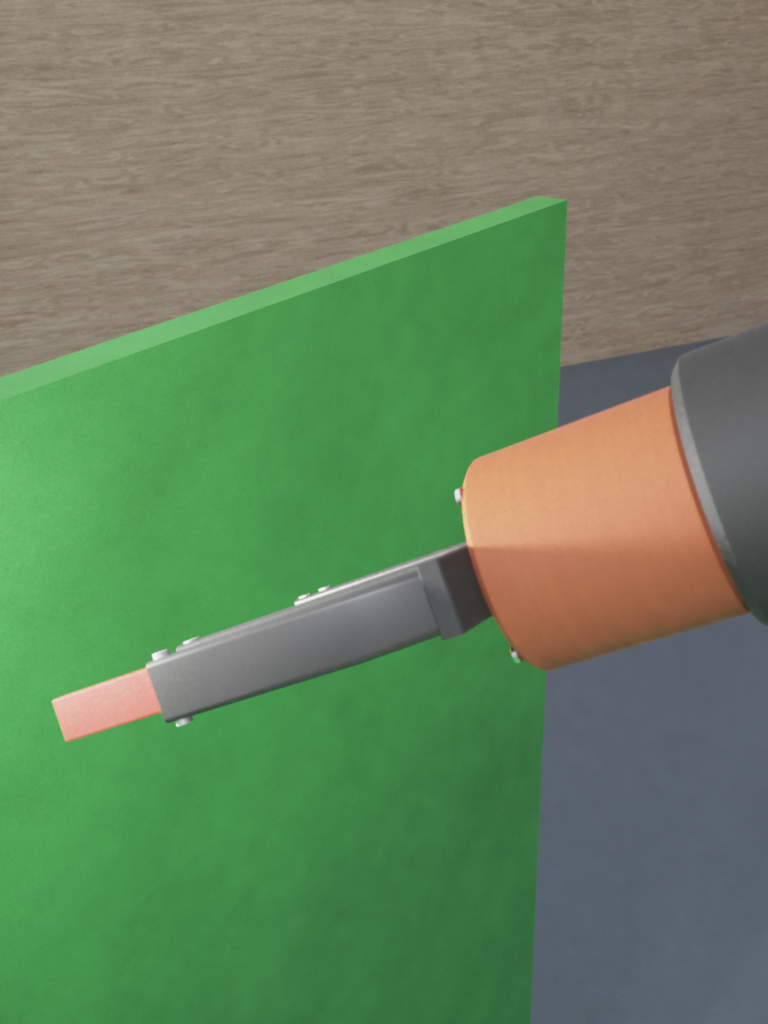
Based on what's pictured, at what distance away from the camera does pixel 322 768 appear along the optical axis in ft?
2.06

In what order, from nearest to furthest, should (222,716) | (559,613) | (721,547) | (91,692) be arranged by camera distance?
1. (721,547)
2. (559,613)
3. (91,692)
4. (222,716)

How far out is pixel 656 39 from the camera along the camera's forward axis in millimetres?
3549

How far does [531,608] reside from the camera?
28.8 centimetres

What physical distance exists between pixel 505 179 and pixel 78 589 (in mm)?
3266

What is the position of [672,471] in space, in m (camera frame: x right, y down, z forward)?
(0.066, -0.009, 0.272)

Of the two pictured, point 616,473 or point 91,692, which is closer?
point 616,473

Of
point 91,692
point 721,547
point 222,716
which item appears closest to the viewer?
point 721,547

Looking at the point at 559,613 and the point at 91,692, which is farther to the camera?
the point at 91,692

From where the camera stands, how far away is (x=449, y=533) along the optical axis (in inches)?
26.45

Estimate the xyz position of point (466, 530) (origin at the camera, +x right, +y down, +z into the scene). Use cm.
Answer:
(2.1, 0.5, 29.5)

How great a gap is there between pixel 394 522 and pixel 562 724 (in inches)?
62.35

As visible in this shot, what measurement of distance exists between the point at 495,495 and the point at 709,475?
0.06 meters

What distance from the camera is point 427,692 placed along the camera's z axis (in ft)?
2.29

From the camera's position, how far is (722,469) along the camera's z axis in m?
0.26

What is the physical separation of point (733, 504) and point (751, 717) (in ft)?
6.56

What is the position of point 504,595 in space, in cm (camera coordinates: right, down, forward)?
(2.9, 2.0, 28.9)

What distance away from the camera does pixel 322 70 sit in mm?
3165

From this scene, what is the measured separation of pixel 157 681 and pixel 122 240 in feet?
9.80

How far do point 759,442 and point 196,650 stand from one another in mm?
143

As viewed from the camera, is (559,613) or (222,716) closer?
(559,613)

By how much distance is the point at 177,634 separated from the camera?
50.7cm

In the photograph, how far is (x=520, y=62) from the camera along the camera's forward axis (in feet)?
11.14
